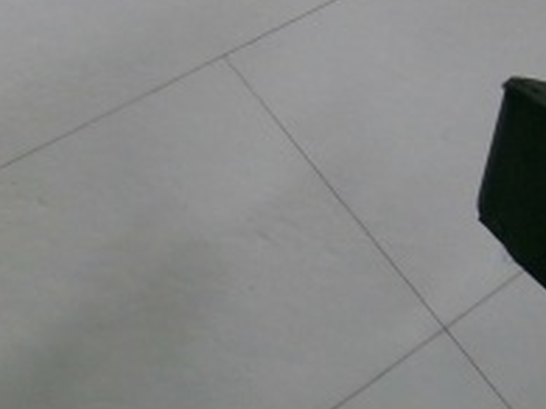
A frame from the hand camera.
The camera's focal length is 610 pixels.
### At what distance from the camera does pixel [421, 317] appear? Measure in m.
Estimated at 0.150 m.

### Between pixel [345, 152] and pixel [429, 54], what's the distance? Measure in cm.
The distance is about 4.4 cm.

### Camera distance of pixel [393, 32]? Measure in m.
Its depth is about 0.185 m.

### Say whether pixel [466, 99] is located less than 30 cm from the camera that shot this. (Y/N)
Y

